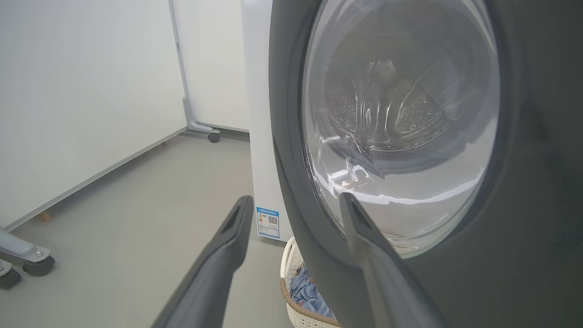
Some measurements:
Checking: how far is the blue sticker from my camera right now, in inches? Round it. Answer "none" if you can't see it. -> 25 inches
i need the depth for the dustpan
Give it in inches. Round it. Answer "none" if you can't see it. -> none
